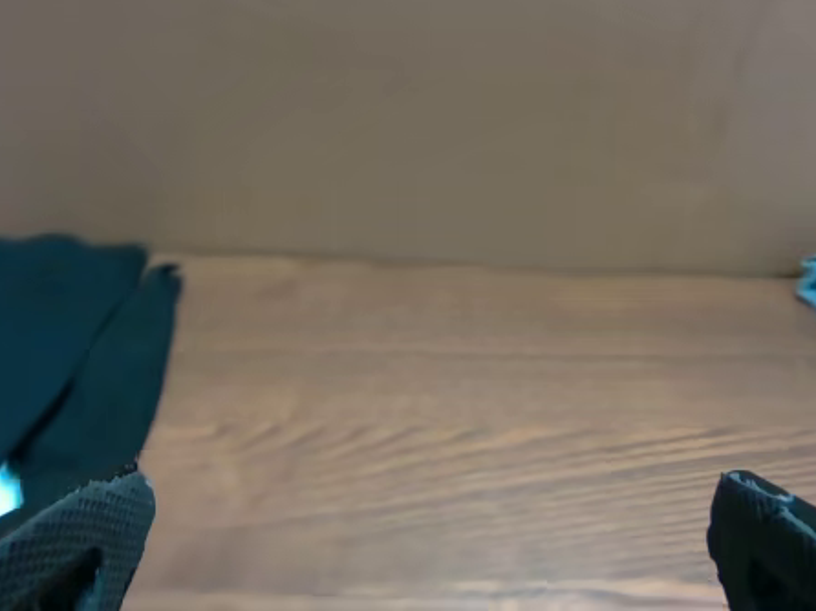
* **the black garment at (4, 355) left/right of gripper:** Left
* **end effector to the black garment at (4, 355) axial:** 26.7 centimetres
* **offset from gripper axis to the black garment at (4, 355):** Left 29.2 centimetres, then down 14.9 centimetres
